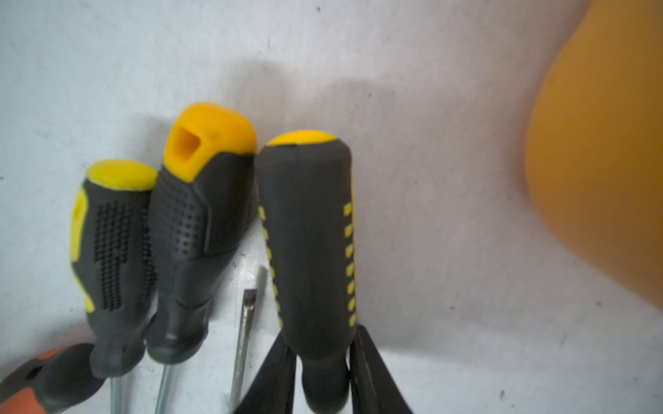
(1) Camera-to-point [506, 292] range? Give it in cm. A rough figure will do.
Solution: 9 centimetres.
(2) closer to camera: point [209, 258] or point [397, 298]?
Solution: Point [209, 258], it seems.
(3) Using depth, how far is point [460, 314] from point [420, 260]? Give it in cm. A rough figure will do.
Solution: ~3 centimetres
(4) Check whether the distance from the camera to point [420, 260] is below 4 centimetres.
Solution: No.
(5) What is the distance between the camera and point [374, 115]? Give it in cm. A rough figure will do.
Solution: About 7 centimetres.
